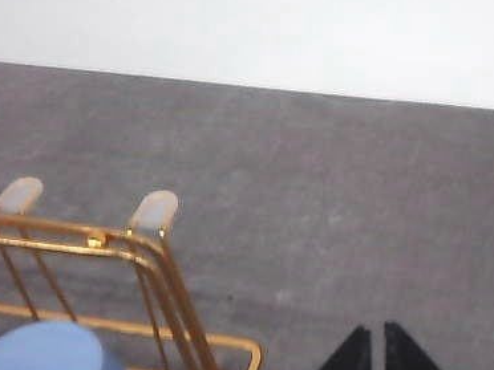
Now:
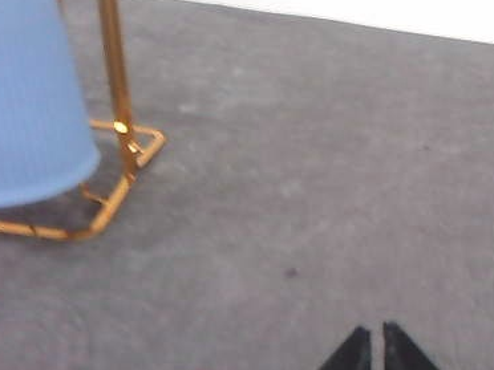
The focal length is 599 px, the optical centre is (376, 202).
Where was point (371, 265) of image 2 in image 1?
out of view
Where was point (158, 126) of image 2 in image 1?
[254, 334]
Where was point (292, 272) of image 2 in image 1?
out of view
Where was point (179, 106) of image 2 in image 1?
[276, 294]
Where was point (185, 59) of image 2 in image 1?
[281, 203]
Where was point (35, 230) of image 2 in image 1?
out of view
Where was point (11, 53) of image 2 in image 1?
out of view
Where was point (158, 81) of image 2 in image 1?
[255, 250]
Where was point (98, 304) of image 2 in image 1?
out of view
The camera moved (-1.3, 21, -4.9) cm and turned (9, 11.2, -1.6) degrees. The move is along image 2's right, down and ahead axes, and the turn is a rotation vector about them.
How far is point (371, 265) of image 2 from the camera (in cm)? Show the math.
Match in image 1: out of view, so can't triangulate
Estimated depth ≈ 33.0 cm
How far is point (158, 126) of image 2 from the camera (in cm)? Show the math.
Match in image 1: (254, 334)
Lens distortion: small
Corrected for the turn = (254, 334) rotated by (-9, -11.2, 1.6) degrees = (110, 444)
Shift in y = 444 − 126 = 318 px
Pixels from centre = 444 − 202 = 242 px
Depth = (focal length × move down − pixels from centre × move ahead) ÷ shift = (599 × 21 − 242 × (-4.9)) ÷ 318 = (12579 − (-1185.8)) ÷ 318 = 13764.8 ÷ 318 = 43.3 cm
